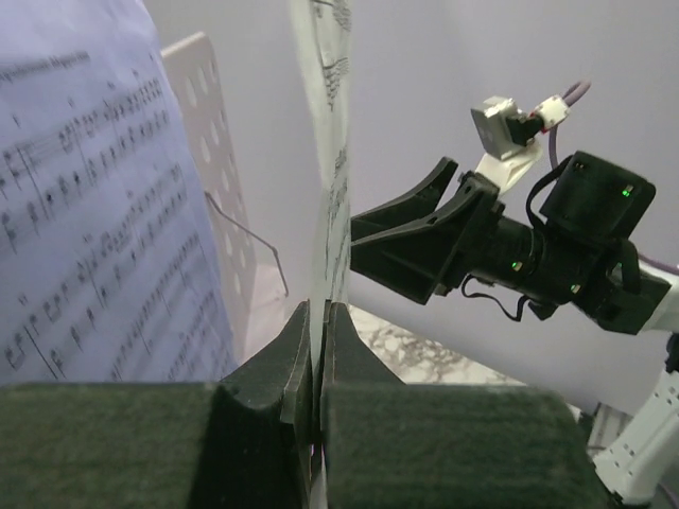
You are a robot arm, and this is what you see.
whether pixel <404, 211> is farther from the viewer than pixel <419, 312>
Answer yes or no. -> No
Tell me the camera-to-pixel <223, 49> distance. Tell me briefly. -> It's roughly 29.5 in from the lens.
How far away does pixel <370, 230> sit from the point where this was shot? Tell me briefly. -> I'd say 14.4 in.
